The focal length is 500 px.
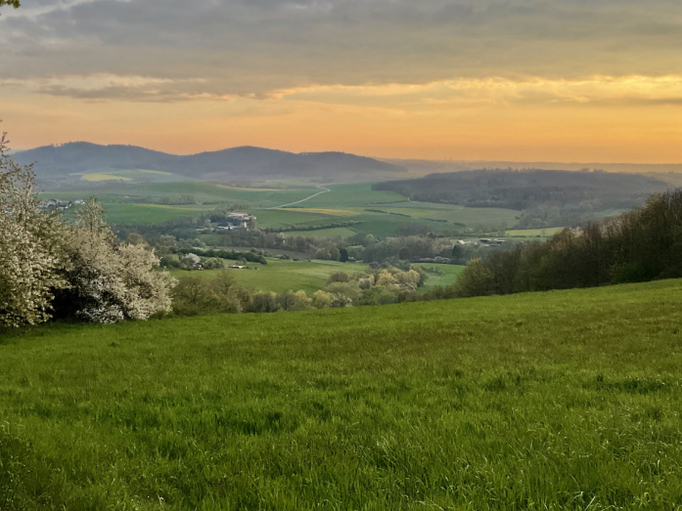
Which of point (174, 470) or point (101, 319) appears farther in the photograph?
point (101, 319)

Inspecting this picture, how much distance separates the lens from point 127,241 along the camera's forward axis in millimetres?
42892

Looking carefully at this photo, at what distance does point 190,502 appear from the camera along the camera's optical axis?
17.1 feet

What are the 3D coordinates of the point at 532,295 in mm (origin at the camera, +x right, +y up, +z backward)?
(16517, -3444, -42708)

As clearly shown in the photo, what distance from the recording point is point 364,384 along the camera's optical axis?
1104 cm

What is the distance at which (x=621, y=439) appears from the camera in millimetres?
6575

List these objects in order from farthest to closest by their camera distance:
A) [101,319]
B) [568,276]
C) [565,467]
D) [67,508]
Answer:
1. [568,276]
2. [101,319]
3. [565,467]
4. [67,508]

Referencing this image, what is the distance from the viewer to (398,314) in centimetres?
3259

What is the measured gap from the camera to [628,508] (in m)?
4.63

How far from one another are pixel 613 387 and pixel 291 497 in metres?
7.85

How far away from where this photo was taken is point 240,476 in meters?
5.73

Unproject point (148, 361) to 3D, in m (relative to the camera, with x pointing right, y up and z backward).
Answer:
(-6.42, -3.55, -16.63)

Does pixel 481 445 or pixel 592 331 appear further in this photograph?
pixel 592 331

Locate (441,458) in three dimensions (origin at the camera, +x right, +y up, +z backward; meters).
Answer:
(1.22, -2.46, -6.05)

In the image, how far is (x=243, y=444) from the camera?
7004 millimetres

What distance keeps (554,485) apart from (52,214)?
34.5 m

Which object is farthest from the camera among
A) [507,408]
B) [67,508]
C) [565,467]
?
[507,408]

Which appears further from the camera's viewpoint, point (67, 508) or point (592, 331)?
point (592, 331)

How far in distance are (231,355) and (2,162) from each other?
1750cm

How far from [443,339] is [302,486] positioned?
48.7 feet

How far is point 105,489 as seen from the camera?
5.28 meters

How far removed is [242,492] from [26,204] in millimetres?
29117

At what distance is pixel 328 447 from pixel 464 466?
1.83m
